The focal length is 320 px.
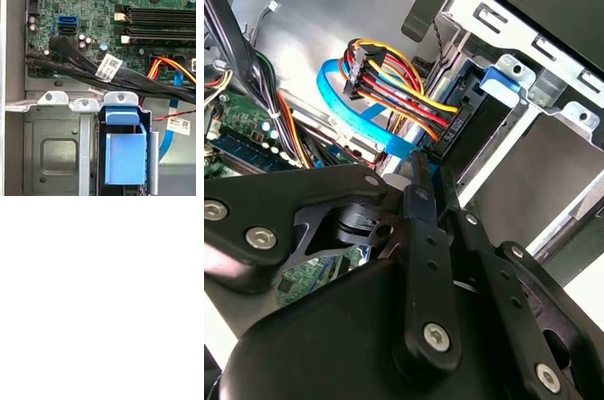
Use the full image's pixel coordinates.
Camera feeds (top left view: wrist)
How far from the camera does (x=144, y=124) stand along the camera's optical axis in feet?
0.57

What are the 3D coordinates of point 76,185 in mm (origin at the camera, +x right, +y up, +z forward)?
(-21, -87, 316)

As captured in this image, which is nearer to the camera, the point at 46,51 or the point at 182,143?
the point at 46,51

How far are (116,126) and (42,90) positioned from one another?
160mm

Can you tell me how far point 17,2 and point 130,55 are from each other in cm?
11.1

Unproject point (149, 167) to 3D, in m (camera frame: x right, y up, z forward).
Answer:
(0.028, -0.038, 0.171)

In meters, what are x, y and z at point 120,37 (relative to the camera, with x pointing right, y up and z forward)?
(0.021, 0.058, 0.296)

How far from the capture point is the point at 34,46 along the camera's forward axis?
11.52 inches

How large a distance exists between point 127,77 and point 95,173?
8.9 centimetres

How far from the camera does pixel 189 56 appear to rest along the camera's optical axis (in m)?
0.29

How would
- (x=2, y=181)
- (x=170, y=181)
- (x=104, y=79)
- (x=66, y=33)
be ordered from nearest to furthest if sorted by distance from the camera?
(x=2, y=181), (x=104, y=79), (x=66, y=33), (x=170, y=181)

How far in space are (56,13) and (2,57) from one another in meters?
0.16

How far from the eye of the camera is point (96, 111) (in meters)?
0.16

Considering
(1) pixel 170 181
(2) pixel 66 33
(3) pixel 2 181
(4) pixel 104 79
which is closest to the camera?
(3) pixel 2 181

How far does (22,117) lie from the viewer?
31.0cm

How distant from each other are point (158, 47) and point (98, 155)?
163 mm

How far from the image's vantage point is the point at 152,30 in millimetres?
289

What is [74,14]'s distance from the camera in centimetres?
29.7

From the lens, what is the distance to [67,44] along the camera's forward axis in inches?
9.53

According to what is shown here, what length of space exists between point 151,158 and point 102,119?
3.6 centimetres

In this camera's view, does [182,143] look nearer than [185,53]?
No

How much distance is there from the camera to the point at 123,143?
6.34 inches

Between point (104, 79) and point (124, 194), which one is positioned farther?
point (104, 79)
